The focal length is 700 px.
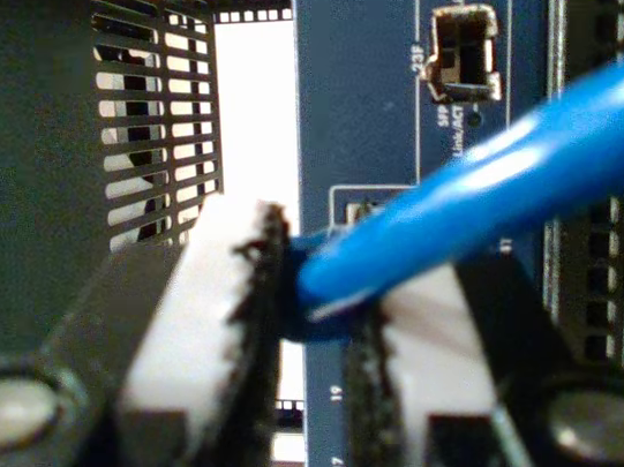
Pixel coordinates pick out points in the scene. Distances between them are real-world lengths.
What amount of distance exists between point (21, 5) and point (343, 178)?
234mm

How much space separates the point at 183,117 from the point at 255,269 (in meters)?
0.402

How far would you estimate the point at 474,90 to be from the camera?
0.122 m

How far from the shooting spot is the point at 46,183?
0.320m

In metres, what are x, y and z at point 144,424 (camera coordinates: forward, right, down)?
(0.062, -0.014, 0.016)

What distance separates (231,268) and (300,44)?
5.7 centimetres

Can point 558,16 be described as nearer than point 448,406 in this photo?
No

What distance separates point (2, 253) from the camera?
29.2 centimetres

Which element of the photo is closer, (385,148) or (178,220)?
(385,148)

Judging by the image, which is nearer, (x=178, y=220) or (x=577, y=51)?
(x=577, y=51)

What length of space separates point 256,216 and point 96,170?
0.917 feet

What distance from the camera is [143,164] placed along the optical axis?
422mm

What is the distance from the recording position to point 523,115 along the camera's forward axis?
122 mm

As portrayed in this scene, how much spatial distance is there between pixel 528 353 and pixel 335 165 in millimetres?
67

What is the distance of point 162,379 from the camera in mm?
67

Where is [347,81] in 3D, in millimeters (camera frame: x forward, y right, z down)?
(126, 6, -28)

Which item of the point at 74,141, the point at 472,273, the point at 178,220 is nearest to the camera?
the point at 472,273

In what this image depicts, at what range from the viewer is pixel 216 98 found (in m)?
0.532

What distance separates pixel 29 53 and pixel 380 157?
23.4 cm

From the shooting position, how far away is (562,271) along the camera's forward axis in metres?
0.117

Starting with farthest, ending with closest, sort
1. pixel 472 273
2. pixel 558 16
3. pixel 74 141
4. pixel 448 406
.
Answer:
pixel 74 141 > pixel 558 16 > pixel 472 273 > pixel 448 406

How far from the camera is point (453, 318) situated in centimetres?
7.6

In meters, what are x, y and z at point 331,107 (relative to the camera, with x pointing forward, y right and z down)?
(0.128, 0.004, -0.023)
